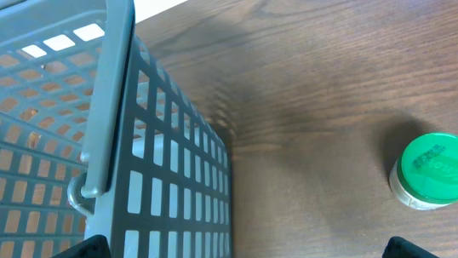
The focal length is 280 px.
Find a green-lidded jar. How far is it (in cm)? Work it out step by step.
Location: (437, 173)
Endpoints: (424, 135), (446, 204)
Size in pixels = sqrt((446 - 424)^2 + (204 - 135)^2) = 72 px
Real size ≈ 6.5 cm
Distance from the camera = focal length * real size / size in pixels = 280 * 6.5 / 72 = 25.3 cm
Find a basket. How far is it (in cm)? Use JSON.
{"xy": [102, 162], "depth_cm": 12.7}
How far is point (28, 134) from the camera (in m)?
0.350
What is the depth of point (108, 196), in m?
0.130
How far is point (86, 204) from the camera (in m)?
0.127
